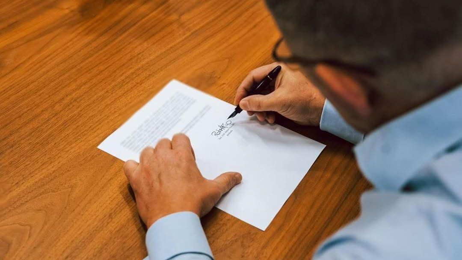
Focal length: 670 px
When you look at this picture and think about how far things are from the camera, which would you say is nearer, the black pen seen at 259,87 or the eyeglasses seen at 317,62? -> The eyeglasses.
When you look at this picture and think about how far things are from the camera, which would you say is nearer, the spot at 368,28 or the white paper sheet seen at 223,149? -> The spot at 368,28.
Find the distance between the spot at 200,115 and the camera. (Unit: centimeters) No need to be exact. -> 108 centimeters.
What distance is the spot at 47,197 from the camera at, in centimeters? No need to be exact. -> 97 centimeters.
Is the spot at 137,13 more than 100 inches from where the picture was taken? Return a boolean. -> False
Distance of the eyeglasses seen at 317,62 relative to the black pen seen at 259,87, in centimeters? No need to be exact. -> 33 centimeters.
